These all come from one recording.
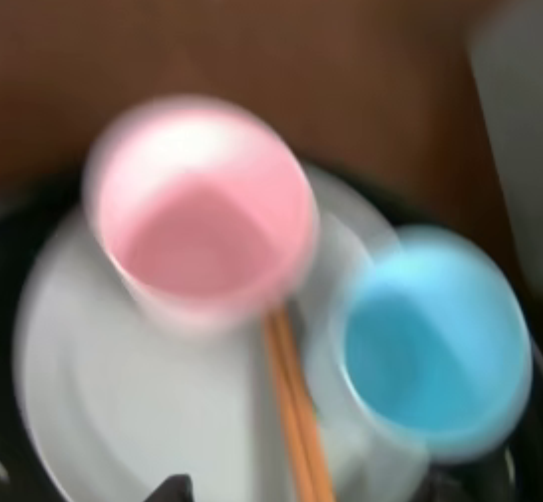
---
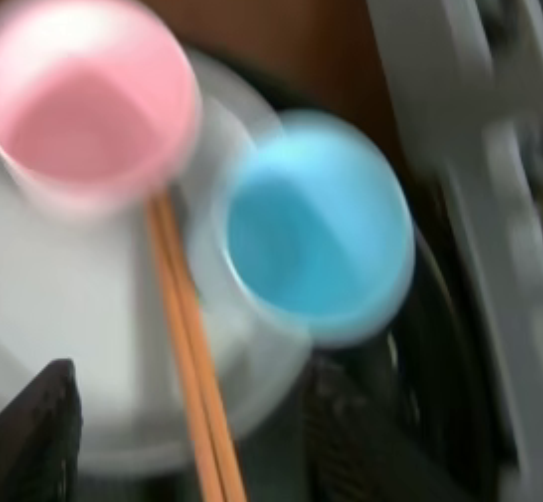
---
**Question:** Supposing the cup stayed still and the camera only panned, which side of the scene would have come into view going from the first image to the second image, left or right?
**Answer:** right

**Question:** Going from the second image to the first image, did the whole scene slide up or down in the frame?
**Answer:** down

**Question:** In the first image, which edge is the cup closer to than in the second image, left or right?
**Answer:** right

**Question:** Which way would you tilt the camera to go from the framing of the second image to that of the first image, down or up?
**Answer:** up

